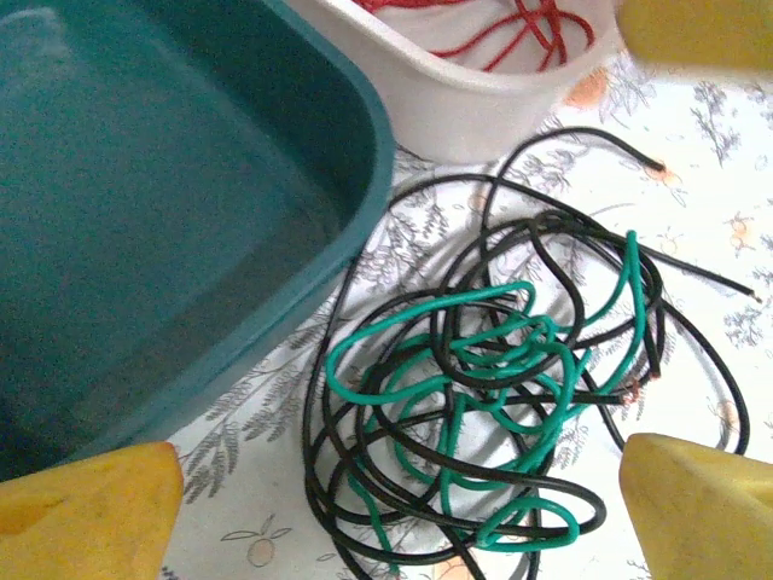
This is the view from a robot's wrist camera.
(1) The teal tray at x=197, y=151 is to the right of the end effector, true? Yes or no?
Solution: no
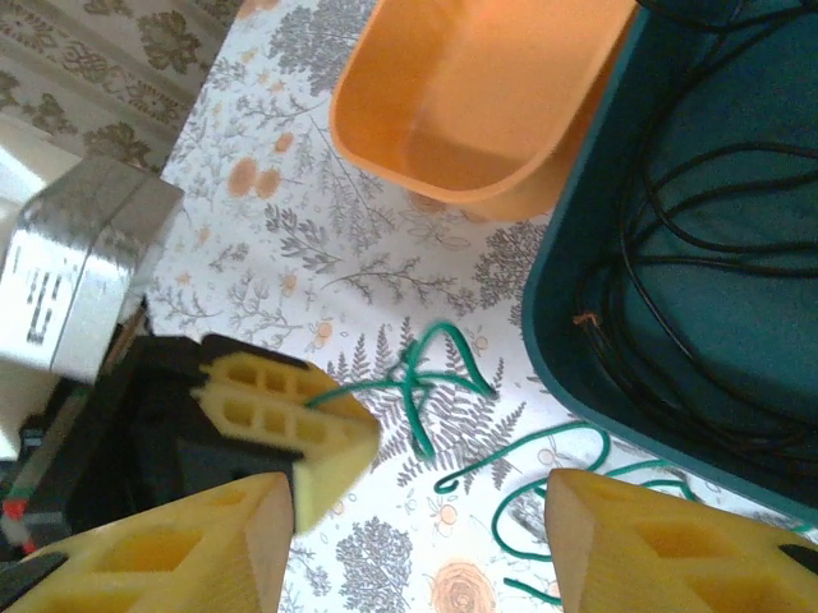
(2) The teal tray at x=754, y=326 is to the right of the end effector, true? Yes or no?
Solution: yes
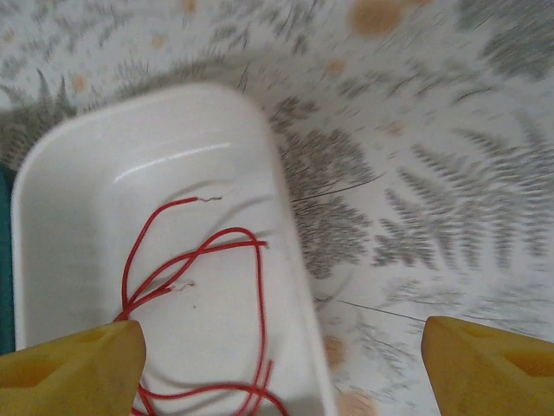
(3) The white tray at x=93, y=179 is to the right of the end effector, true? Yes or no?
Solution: no
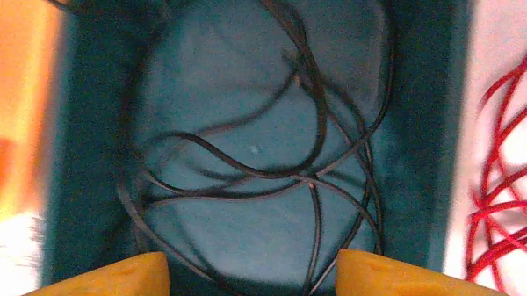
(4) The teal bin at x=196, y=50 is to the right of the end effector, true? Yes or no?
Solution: no
